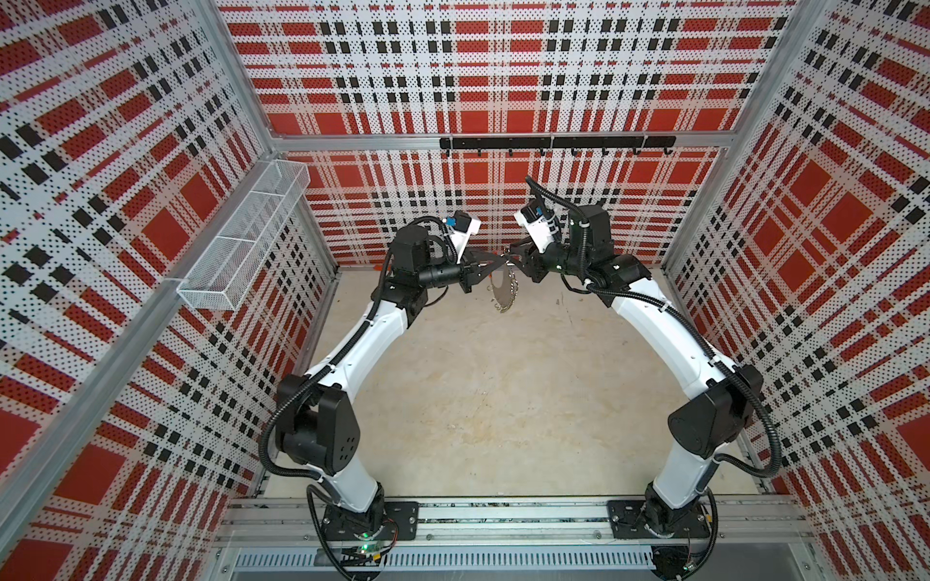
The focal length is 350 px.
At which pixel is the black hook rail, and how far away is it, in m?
(637, 143), 0.904 m
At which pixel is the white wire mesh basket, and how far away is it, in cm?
(221, 280), 69.8 cm
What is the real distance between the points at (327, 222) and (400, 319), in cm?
72.6
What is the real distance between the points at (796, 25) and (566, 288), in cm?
72.4
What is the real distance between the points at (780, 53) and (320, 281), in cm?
138.6
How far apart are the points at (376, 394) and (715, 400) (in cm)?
77.8
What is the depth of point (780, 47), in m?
0.770
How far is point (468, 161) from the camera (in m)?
0.994
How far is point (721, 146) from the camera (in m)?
0.942
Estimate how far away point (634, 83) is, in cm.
83.5
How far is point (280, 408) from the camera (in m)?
0.431
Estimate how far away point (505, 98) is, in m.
0.860
